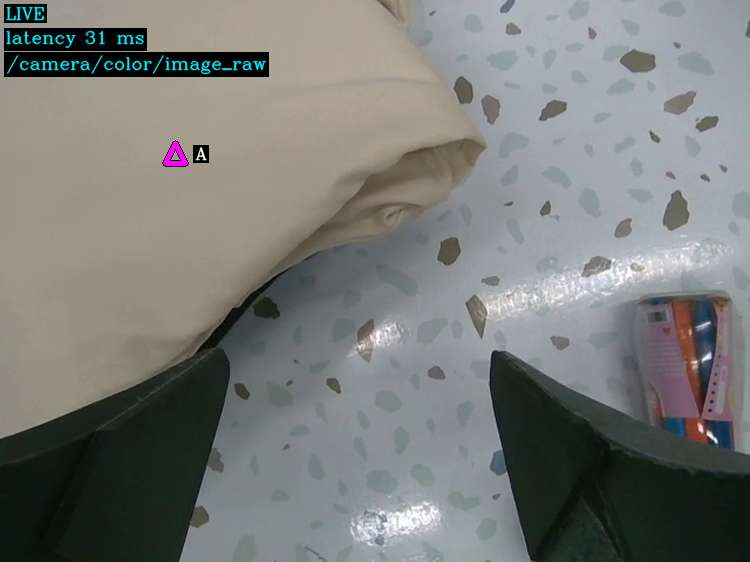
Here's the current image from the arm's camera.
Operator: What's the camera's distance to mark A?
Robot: around 17.4 centimeters
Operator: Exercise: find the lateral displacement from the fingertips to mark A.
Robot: 7.1 centimeters to the left
